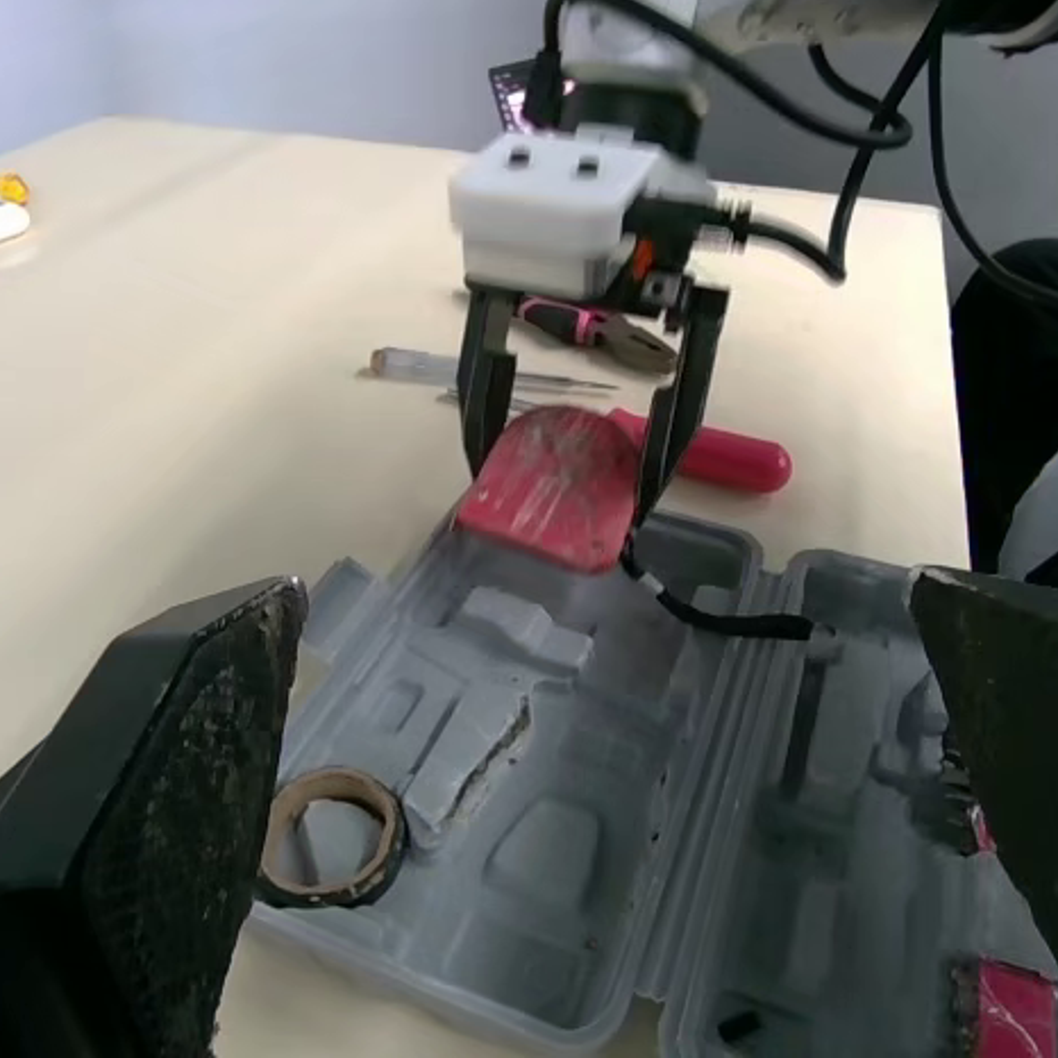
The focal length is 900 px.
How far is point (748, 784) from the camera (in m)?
0.25
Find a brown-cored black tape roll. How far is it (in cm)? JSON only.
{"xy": [334, 784], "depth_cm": 24.5}
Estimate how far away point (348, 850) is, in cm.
23.2
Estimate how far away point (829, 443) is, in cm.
41.4
